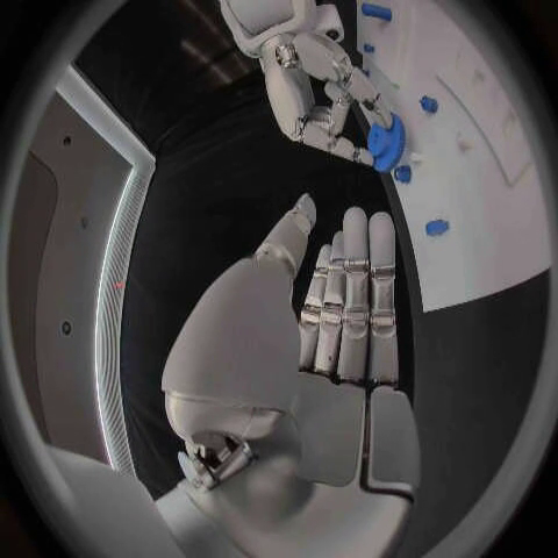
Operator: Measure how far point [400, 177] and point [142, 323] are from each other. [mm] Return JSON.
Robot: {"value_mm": 1272}
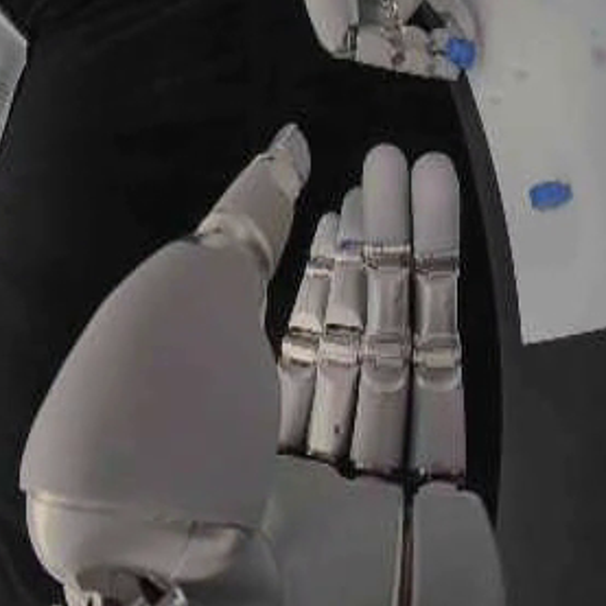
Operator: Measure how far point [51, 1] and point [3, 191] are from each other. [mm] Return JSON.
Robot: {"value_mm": 976}
